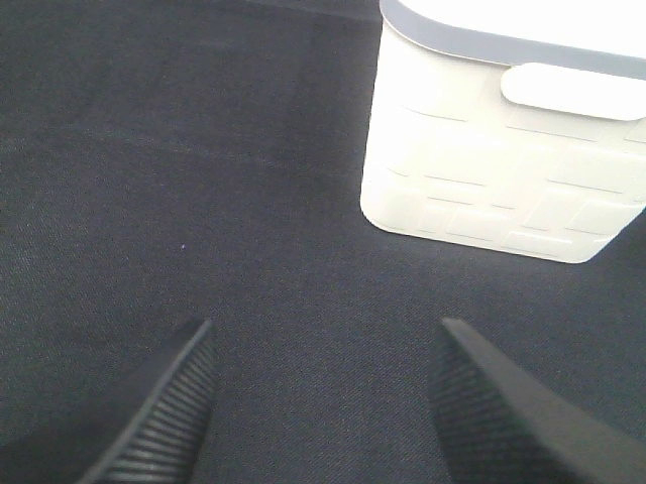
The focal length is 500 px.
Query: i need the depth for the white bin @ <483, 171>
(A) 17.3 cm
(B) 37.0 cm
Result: B
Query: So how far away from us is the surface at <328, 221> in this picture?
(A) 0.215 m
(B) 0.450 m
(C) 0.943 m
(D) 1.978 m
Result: B
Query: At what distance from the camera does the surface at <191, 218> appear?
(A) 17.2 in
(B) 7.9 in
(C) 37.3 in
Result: A
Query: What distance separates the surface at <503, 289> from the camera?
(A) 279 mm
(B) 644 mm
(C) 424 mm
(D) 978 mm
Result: C
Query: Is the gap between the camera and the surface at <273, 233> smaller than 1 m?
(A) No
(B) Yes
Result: B
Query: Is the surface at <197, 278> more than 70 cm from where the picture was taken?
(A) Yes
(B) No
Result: B
